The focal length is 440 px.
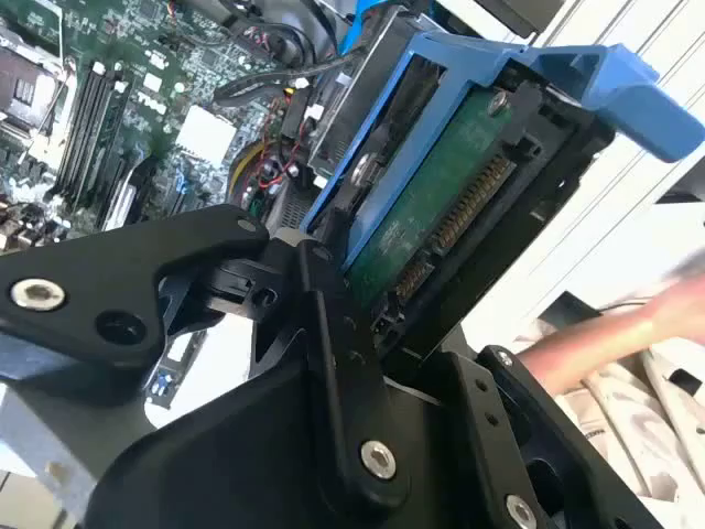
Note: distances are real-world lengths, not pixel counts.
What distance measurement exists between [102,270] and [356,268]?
72 mm

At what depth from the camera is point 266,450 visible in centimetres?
6.6

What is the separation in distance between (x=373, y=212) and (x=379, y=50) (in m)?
0.171

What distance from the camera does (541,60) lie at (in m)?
0.095

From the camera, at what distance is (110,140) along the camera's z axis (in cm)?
41.0

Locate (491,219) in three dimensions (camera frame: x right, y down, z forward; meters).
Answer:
(0.032, -0.010, 0.098)

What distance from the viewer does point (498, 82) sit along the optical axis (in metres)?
0.105

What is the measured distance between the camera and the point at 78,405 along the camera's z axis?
0.066 metres

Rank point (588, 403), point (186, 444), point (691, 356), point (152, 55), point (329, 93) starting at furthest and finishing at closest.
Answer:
point (691, 356) > point (588, 403) > point (152, 55) > point (329, 93) > point (186, 444)

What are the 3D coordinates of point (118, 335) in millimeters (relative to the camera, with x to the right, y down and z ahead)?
(-37, 12, 69)

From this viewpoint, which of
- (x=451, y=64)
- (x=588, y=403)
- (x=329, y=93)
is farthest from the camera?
(x=588, y=403)

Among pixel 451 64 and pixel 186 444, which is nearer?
pixel 186 444

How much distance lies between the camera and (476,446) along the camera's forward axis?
0.082m

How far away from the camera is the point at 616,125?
8.3cm

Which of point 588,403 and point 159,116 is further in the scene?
point 588,403

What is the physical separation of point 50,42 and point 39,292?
0.423 meters

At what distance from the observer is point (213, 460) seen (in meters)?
0.061

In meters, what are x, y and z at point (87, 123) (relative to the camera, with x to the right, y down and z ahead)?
(-0.245, -0.129, 0.402)

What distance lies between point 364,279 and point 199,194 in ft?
1.193

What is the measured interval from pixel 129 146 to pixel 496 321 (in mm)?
464

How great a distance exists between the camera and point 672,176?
0.457m

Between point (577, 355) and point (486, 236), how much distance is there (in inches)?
28.81

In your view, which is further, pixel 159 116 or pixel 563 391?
pixel 563 391
